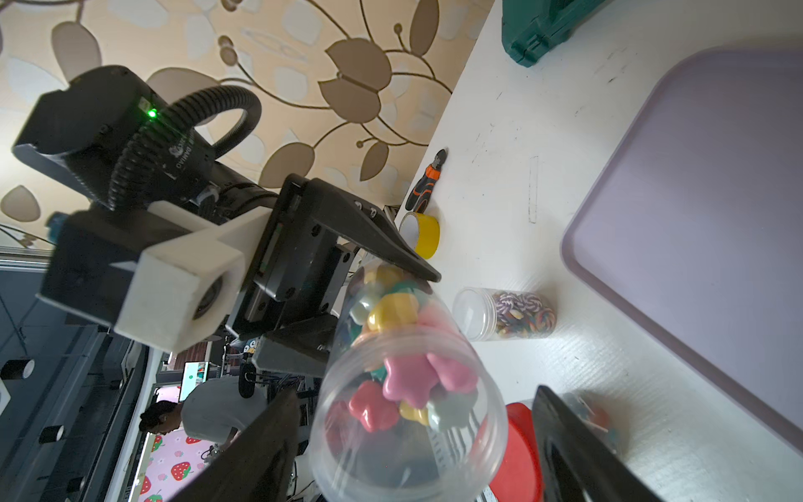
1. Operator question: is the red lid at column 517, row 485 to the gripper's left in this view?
Nope.
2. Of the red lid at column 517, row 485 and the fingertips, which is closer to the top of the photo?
The fingertips.
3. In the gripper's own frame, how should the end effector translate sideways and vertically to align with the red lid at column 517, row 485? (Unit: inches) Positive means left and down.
[-3.3, 6.5]
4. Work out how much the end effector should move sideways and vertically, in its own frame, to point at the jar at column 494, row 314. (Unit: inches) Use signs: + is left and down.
[-3.4, 3.9]
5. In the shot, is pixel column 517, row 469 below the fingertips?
Yep.
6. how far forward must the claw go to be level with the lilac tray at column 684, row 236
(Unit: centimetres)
16.2
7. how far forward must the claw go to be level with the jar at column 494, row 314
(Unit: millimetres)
165
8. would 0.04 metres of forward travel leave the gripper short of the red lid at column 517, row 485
Yep.
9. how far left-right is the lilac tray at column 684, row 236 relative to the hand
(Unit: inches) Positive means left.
-9.4
